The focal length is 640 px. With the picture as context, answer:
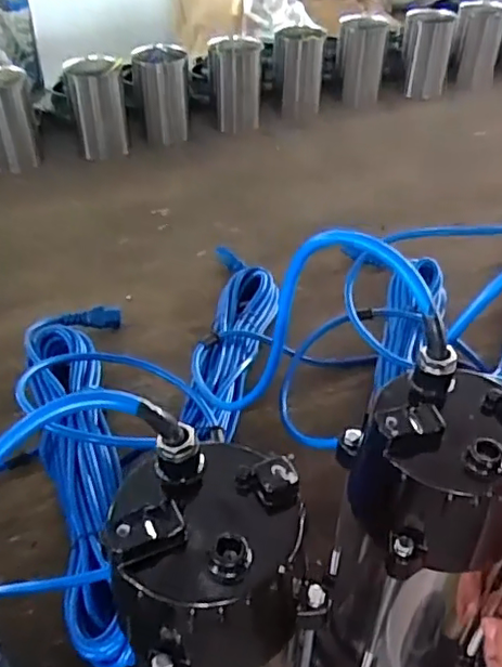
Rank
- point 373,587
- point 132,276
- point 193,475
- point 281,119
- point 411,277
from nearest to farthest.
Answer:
1. point 193,475
2. point 411,277
3. point 373,587
4. point 132,276
5. point 281,119

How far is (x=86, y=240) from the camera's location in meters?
0.91

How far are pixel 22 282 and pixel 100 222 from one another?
166 millimetres

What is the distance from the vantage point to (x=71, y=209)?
98.6 cm

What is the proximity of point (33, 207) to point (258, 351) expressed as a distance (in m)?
0.53

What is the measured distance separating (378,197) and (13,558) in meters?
0.73

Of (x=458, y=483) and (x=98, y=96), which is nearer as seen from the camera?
(x=458, y=483)

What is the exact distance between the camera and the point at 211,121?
50.85 inches

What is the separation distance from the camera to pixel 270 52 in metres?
1.25

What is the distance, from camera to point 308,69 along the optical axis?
1214mm

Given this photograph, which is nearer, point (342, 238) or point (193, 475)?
point (193, 475)

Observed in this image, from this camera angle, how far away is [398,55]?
138.1 centimetres

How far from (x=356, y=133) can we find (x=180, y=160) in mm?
327

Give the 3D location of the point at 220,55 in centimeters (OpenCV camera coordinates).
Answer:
(-5.0, -45.6, 109.1)

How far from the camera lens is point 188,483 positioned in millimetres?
288

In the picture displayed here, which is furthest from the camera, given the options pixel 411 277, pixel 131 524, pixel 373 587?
pixel 373 587

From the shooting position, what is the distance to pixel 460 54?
1.41 meters

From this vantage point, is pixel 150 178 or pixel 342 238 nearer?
pixel 342 238

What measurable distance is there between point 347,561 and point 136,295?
463 millimetres

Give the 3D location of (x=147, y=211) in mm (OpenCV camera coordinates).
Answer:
(-152, -179, 958)

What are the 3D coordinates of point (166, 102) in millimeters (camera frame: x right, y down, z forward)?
(-145, -394, 1123)

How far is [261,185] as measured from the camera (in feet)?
3.45

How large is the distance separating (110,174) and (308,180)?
1.070 feet
